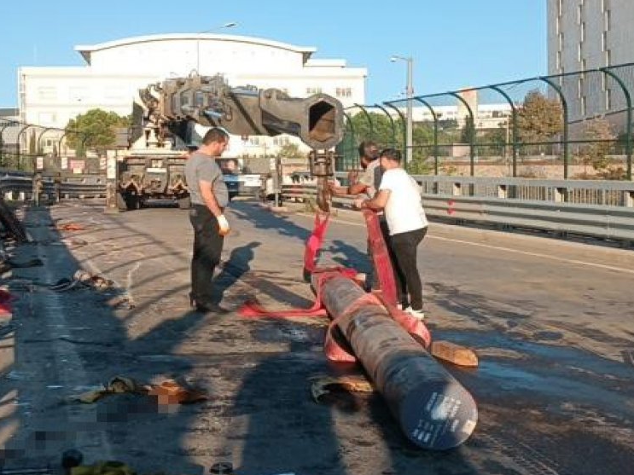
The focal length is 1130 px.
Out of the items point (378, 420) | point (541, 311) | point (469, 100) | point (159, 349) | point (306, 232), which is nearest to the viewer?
point (378, 420)

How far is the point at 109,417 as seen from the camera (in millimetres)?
6581

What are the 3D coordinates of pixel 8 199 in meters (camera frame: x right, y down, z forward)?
(-9.15, -1.11, 33.75)

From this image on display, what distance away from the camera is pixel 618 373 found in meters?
7.88

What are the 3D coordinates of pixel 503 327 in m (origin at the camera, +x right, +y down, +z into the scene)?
(1.65, 0.80, 9.93)

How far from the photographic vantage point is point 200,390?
24.0ft

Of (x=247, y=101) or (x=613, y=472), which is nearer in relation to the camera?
(x=613, y=472)

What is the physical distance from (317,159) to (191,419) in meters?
5.16

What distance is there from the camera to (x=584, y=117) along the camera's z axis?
69.1 feet

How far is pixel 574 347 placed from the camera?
8915 mm

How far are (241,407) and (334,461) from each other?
132 cm

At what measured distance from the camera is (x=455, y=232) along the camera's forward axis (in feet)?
69.1

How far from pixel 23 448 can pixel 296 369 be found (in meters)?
2.55

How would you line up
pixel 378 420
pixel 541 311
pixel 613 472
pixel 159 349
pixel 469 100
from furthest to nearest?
pixel 469 100, pixel 541 311, pixel 159 349, pixel 378 420, pixel 613 472

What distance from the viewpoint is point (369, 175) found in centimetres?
1265

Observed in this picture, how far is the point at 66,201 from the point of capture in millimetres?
37955

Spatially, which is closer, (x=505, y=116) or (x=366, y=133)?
(x=505, y=116)

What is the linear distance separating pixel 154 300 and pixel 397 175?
9.72 feet

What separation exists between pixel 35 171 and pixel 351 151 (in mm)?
10301

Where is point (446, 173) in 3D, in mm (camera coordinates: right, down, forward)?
(3115, -1537, 27011)

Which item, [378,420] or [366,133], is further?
[366,133]

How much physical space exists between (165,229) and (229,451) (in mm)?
16608

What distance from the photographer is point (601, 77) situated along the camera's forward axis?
65.4ft
